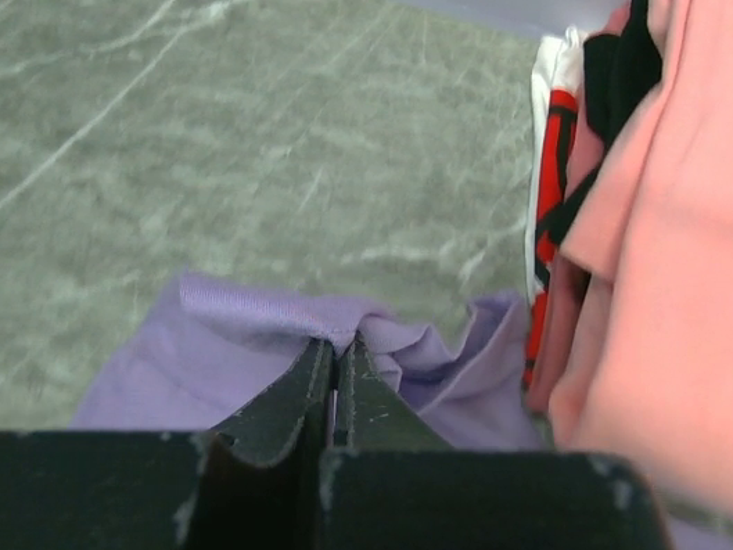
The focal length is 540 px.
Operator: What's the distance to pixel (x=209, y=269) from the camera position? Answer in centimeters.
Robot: About 28.0 cm.
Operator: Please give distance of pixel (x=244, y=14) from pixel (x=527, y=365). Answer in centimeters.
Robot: About 25.9 cm.
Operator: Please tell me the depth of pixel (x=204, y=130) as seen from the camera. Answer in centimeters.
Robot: About 30.2 cm.
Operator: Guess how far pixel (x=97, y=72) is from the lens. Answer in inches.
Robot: About 12.2 in.
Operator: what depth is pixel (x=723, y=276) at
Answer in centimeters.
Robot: About 17.7 cm.
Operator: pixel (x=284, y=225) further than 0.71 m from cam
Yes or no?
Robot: No.
